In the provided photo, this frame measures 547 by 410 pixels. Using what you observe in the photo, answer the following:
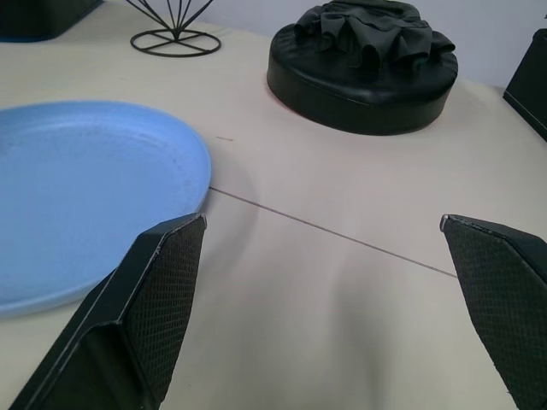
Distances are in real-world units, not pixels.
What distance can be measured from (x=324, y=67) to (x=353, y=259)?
0.209 meters

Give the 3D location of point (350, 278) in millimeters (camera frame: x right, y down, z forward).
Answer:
(46, 41, 188)

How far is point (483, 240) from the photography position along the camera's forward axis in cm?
8.1

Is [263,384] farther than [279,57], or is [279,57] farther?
[279,57]

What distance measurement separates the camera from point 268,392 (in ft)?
0.445

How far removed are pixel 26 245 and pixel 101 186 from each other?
0.059 metres

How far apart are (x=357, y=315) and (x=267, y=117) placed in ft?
0.756

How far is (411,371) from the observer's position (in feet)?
0.490

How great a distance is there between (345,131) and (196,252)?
0.272 meters

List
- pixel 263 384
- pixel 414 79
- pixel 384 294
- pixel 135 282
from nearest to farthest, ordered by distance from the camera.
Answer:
1. pixel 135 282
2. pixel 263 384
3. pixel 384 294
4. pixel 414 79

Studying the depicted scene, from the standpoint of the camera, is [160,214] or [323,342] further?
[160,214]

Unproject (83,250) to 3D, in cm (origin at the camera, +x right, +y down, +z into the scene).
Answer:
(-10.0, 2.5, 18.0)

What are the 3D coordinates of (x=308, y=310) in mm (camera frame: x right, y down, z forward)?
(20, 53, 169)

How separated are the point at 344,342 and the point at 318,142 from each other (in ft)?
0.643

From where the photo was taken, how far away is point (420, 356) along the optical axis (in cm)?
15.4

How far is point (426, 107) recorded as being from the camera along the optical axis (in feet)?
1.087

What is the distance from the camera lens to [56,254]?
177 mm

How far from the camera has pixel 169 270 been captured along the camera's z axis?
0.243 ft

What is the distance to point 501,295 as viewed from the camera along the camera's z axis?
7.4 centimetres

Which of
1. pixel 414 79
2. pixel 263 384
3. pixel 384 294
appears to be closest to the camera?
pixel 263 384

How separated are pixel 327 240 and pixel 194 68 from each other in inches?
12.28

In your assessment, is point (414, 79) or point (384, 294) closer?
point (384, 294)

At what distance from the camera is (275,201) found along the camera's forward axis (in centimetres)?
23.5
